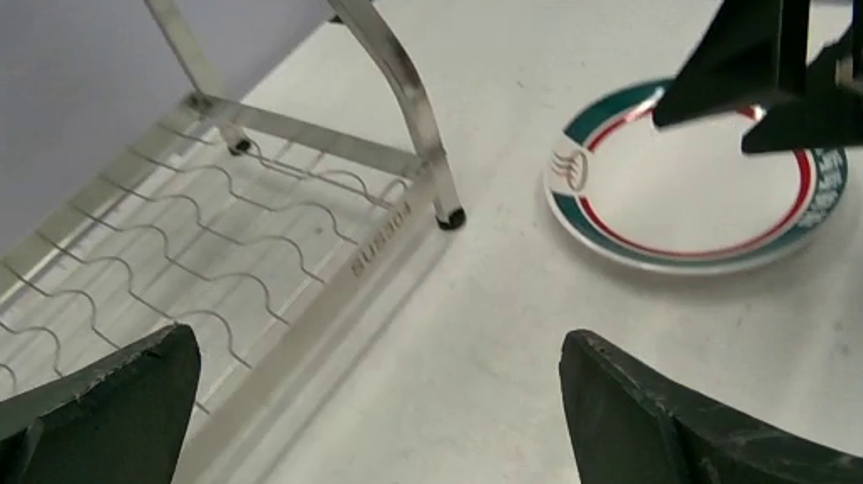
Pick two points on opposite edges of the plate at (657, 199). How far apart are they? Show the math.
Real size ≈ 19.0 cm
Opposite edges: (555, 145), (820, 225)
Size in pixels = √((820 - 555)² + (225 - 145)²) = 277 px
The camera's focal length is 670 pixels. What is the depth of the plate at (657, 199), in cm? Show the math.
Distance from the camera = focal length · real size / size in pixels = 670 · 19.0 / 277 = 46.0 cm
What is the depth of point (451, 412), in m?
0.424
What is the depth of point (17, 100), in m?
0.571
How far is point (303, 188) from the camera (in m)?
0.603
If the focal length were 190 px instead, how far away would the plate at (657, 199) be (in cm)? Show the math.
Distance from the camera = focal length · real size / size in pixels = 190 · 19.0 / 277 = 13.0 cm
